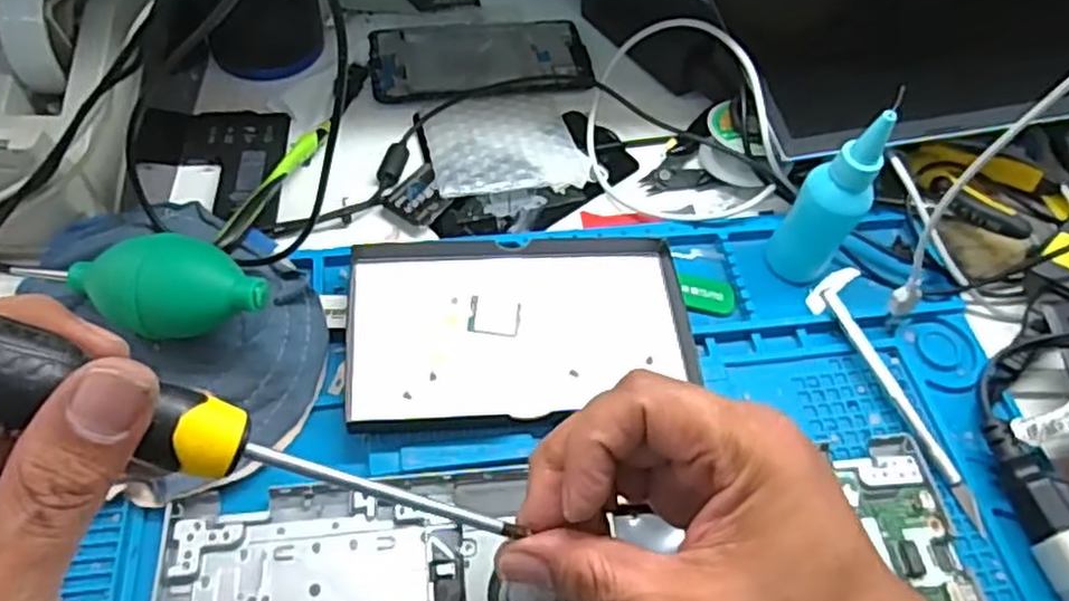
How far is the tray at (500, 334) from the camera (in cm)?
41.0
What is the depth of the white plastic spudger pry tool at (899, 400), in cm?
41.0
